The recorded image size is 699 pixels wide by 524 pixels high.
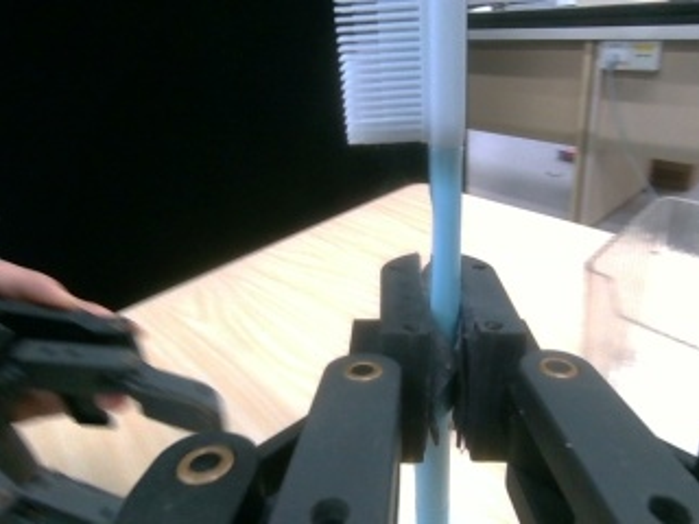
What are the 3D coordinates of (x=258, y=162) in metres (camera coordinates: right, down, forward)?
(-0.193, -0.215, 1.045)

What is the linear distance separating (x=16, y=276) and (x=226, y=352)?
0.611 ft

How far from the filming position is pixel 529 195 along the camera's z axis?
2.049 m

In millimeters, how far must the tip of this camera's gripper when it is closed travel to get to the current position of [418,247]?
393

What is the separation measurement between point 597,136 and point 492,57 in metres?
0.470

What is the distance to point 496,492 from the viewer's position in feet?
0.821

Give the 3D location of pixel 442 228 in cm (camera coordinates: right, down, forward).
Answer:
(1.7, -0.6, 8.3)

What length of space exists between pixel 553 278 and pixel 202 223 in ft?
2.509

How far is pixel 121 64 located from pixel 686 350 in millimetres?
896

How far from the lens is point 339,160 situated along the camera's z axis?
46.31 inches

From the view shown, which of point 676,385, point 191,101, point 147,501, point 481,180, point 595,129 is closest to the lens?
point 147,501

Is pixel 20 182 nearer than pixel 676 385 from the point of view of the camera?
No

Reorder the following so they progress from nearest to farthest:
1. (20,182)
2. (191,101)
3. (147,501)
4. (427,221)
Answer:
1. (147,501)
2. (427,221)
3. (20,182)
4. (191,101)

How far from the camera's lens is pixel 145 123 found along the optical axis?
873mm

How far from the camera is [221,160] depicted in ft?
3.252

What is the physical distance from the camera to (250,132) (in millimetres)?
1012

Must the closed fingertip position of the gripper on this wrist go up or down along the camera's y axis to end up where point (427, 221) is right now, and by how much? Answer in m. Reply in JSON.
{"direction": "up", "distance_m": 0.053}

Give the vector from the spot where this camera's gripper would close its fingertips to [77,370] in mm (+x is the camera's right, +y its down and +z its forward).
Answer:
(-127, 37, 88)

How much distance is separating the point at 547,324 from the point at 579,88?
54.79 inches

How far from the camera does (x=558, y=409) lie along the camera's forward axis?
0.059 meters

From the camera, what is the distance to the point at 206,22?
0.889 m

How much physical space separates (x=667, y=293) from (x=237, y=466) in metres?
0.324

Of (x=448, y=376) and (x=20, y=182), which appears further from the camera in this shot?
(x=20, y=182)

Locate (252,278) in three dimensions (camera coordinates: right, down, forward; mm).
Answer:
(-97, 17, 493)

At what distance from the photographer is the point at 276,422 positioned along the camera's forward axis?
32.1 cm

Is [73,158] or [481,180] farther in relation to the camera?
[481,180]

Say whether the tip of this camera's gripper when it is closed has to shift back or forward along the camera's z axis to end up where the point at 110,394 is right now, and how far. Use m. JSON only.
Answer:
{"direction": "forward", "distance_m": 0.099}
